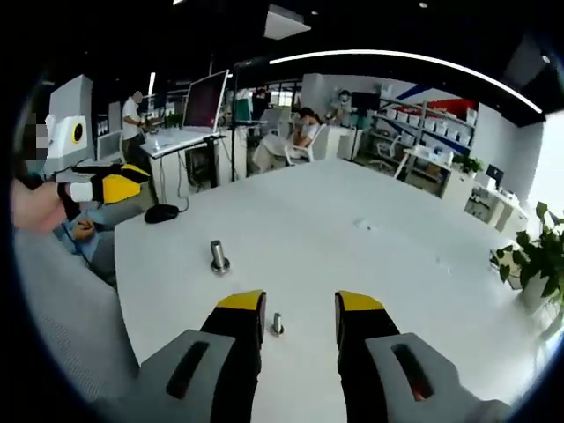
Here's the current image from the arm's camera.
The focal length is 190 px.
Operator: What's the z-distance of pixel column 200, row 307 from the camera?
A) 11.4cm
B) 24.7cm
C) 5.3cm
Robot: B)
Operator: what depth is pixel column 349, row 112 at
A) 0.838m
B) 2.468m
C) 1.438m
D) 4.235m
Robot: D)
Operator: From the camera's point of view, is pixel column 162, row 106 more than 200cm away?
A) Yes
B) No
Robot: A)
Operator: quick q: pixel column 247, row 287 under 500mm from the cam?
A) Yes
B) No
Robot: A)
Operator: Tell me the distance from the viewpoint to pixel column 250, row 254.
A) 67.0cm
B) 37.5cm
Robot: B)
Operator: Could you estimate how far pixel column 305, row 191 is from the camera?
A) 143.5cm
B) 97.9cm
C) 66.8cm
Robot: C)
